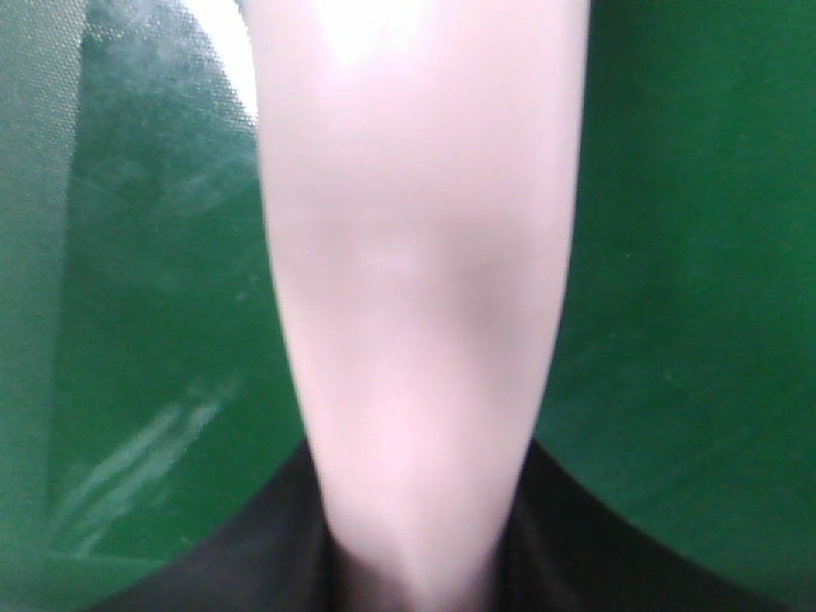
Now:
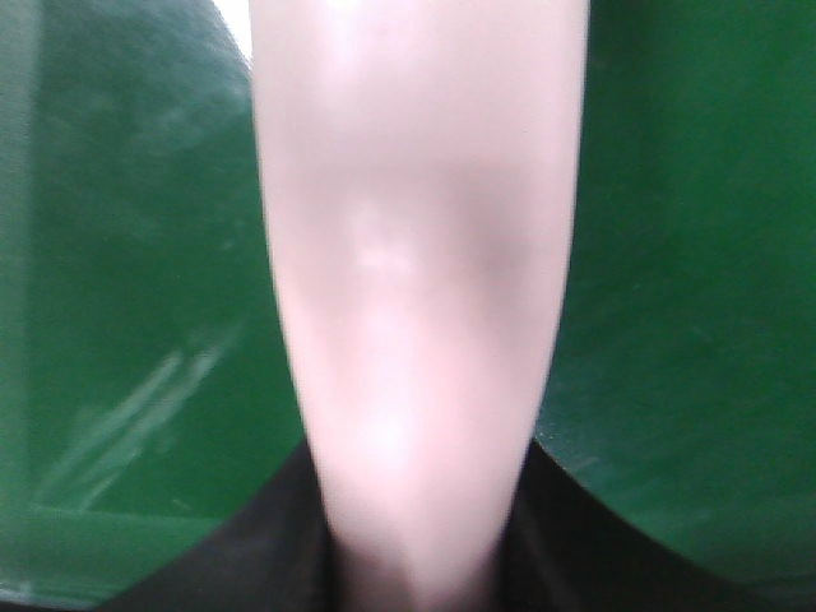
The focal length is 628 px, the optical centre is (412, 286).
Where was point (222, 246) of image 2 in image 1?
[235, 297]
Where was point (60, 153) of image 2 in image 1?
[92, 213]
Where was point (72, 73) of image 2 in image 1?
[107, 144]
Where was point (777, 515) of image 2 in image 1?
[751, 554]
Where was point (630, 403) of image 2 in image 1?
[609, 445]
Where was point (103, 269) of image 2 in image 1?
[125, 318]
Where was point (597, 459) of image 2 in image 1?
hidden
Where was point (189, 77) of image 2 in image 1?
[211, 148]
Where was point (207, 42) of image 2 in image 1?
[228, 119]
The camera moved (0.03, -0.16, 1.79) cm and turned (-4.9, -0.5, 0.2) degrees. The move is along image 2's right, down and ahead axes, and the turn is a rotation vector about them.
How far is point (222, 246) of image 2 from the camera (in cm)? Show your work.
Same point in image 1: (235, 297)
Lens distortion: small
With the camera's turn undone = (235, 297) rotated by (4.9, 0.5, -0.2) degrees = (240, 244)
Shift in x = 240 - 222 = 18 px
Pixels from centre = 240 - 412 = -172 px
Depth = (focal length * move right - pixels from centre * move ahead) / shift = (628 * 0.03 - (-172) * 1.79) / 18 = (18.84 - (-307.88)) / 18 = 326.72 / 18 = 18.2 cm
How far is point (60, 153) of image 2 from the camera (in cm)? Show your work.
Same point in image 1: (92, 213)
Lens distortion: small
With the camera's turn undone = (92, 213) rotated by (4.9, 0.5, -0.2) degrees = (94, 159)
Shift in x = 94 - 60 = 34 px
Pixels from centre = 94 - 412 = -318 px
Depth = (focal length * move right - pixels from centre * move ahead) / shift = (628 * 0.03 - (-318) * 1.79) / 34 = (18.84 - (-569.22)) / 34 = 588.06 / 34 = 17.3 cm
